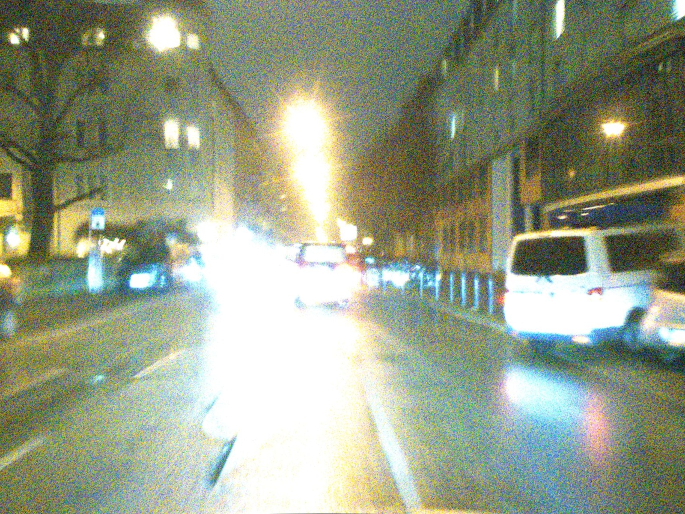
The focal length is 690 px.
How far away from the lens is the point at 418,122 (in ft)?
149

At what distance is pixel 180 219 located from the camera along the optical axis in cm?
4812

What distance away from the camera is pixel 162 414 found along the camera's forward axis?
6.68 m

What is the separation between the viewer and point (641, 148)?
2200cm

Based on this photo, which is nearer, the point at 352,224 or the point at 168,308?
the point at 168,308

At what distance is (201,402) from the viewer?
282 inches

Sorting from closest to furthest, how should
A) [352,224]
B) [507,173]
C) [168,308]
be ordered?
[168,308], [352,224], [507,173]

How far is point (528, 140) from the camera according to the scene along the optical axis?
119ft

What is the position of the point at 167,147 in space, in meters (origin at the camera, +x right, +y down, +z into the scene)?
(-12.67, -7.54, 49.71)

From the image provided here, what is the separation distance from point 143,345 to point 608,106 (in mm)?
18647

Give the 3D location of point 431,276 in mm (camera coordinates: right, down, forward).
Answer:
(3743, 803, 29140)

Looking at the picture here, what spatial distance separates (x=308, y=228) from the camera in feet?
118

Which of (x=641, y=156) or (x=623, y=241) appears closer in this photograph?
(x=623, y=241)

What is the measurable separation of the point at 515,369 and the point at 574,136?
19309 millimetres

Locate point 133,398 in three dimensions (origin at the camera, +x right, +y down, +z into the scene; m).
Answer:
(-2.23, 1.43, 7.31)

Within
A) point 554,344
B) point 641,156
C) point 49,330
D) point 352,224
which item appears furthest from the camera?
point 352,224

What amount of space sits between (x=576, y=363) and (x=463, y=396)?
336 cm

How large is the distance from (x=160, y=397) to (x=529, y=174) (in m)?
31.8

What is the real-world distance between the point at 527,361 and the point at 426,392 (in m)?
3.44

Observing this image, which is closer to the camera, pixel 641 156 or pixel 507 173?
pixel 641 156

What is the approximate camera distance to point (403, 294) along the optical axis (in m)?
26.5

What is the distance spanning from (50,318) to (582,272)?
41.2ft

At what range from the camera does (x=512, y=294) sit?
11.3 meters
